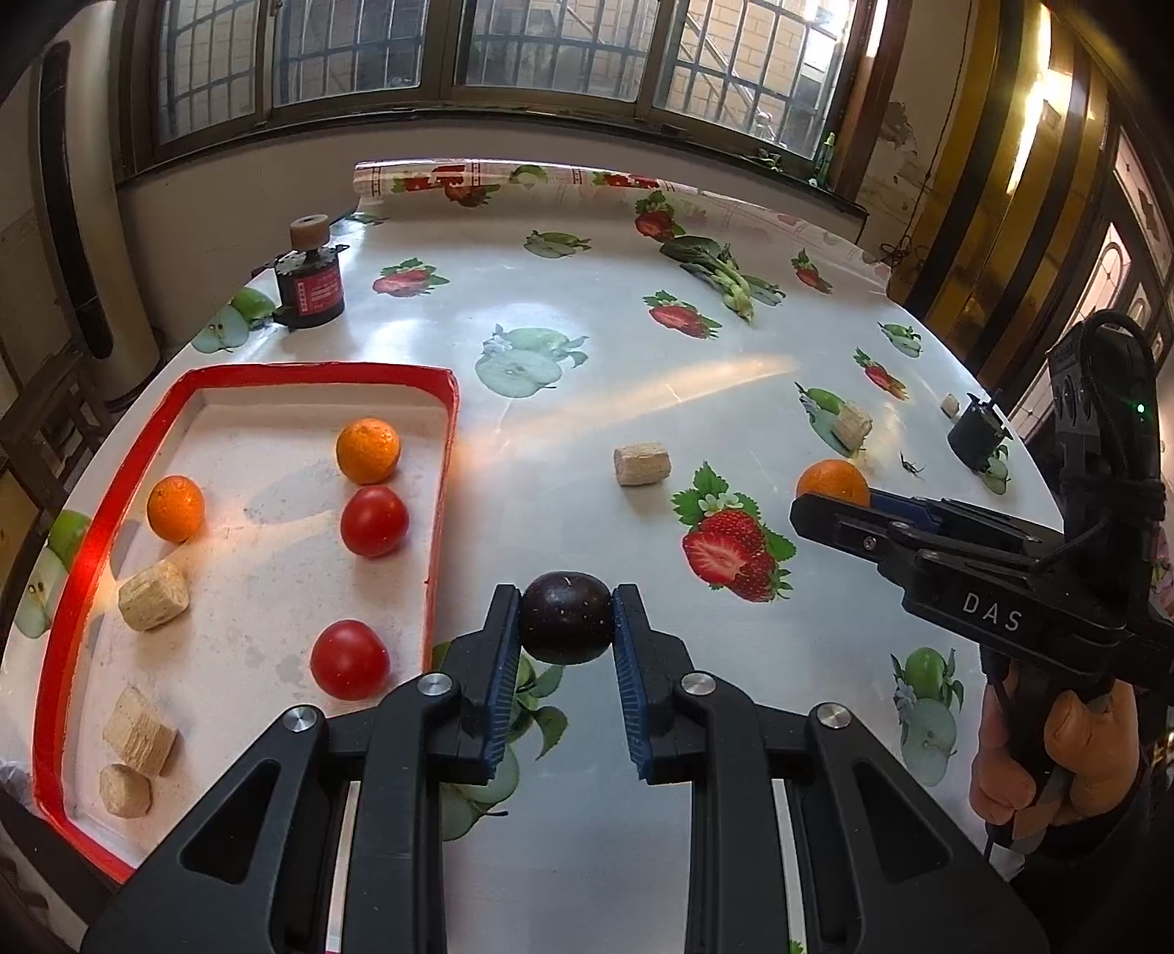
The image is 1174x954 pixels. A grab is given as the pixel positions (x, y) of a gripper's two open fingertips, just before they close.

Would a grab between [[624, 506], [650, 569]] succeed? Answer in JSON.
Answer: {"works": false, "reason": "misses"}

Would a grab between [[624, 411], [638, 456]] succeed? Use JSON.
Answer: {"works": false, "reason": "misses"}

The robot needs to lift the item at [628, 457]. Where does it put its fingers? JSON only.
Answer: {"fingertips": [[597, 471], [676, 472]]}

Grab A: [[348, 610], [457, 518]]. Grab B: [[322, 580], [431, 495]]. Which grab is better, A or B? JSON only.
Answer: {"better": "B", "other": "slips"}

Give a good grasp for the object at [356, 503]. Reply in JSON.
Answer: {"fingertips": [[345, 499], [418, 575]]}

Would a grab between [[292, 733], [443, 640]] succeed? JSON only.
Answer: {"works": true}

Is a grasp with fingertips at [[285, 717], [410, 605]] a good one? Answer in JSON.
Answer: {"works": true}

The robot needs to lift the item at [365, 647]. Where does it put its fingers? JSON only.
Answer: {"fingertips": [[312, 713], [402, 630]]}

